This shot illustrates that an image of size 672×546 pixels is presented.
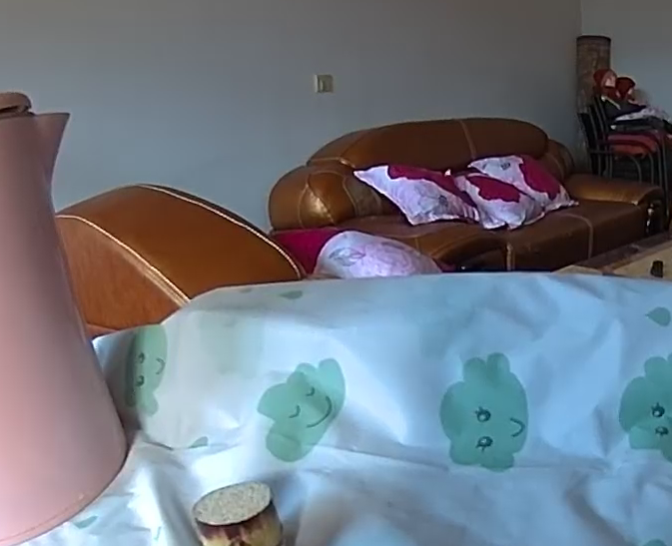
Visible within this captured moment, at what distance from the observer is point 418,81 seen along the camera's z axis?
128.84 inches

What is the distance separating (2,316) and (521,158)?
3192mm

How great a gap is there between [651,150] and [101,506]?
13.270 ft

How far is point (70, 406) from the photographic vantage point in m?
0.292

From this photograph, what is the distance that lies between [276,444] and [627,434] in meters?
0.175

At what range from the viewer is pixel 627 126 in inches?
146.91

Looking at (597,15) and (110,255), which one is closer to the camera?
(110,255)

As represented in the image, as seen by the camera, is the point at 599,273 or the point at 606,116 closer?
the point at 599,273

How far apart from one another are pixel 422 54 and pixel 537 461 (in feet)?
10.852

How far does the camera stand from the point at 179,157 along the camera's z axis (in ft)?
8.083

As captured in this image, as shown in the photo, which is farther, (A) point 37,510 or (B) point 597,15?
(B) point 597,15

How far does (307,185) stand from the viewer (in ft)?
8.642

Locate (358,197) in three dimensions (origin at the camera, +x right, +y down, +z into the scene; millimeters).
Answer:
(89, -318, 2539)

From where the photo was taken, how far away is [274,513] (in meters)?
0.220

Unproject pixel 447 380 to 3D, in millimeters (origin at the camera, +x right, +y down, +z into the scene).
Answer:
(57, 55, 306)

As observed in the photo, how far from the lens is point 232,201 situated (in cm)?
265.0

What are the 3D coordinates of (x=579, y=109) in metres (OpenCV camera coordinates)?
(1.721, -1.311, 4.212)

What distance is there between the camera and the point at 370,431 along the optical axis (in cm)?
30.0

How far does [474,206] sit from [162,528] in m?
2.448

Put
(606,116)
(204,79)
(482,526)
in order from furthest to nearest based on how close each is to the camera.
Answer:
(606,116), (204,79), (482,526)

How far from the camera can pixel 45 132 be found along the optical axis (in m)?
0.293

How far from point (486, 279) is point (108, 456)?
23.4cm

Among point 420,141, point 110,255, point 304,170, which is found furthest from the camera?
point 420,141
